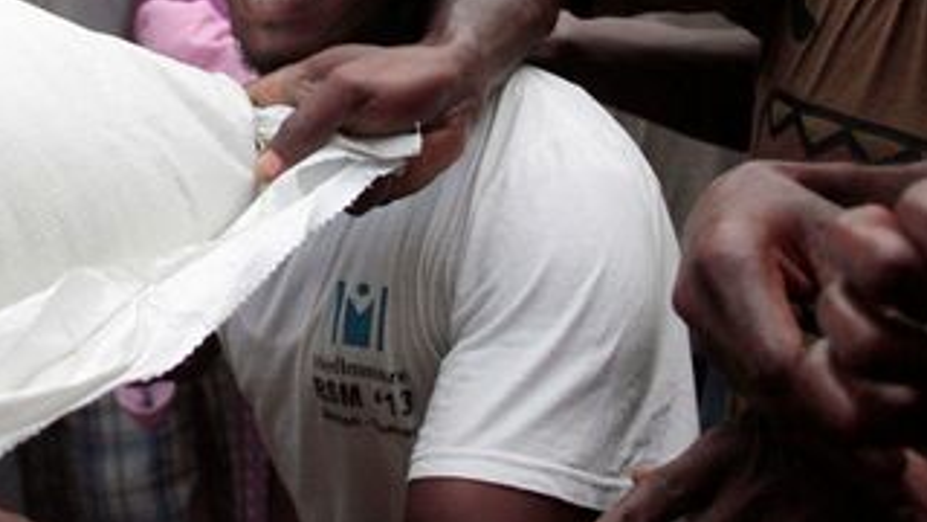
**depth of the white t-shirt @ column 470, row 337
(in centimeters)**
154

